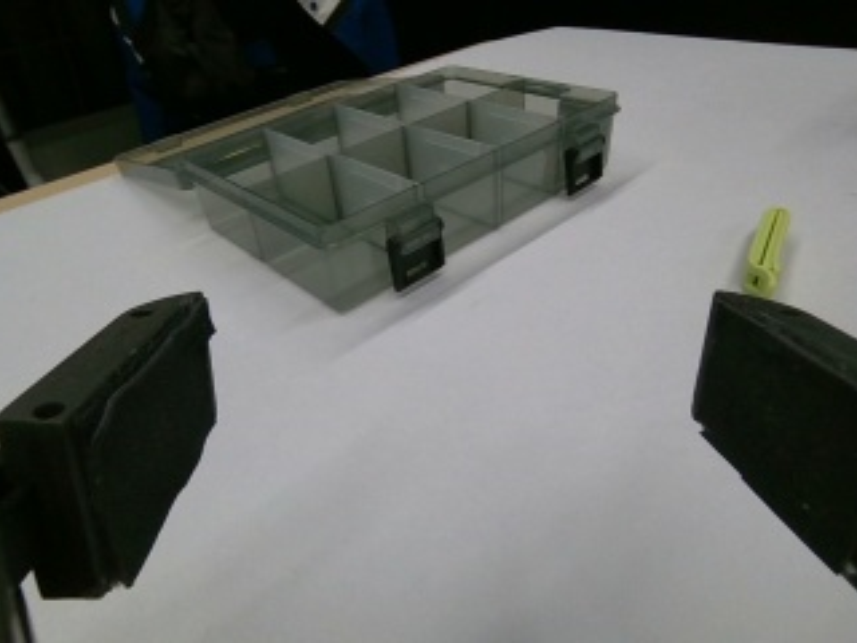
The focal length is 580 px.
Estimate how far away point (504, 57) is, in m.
0.562
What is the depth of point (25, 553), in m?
0.063
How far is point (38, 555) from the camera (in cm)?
6.5
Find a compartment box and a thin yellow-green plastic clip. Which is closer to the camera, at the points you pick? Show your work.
Compartment box: pixel (354, 180), depth ≈ 27.2 cm
Thin yellow-green plastic clip: pixel (764, 261), depth ≈ 22.4 cm
Comparison: 22.4 < 27.2
Answer: thin yellow-green plastic clip
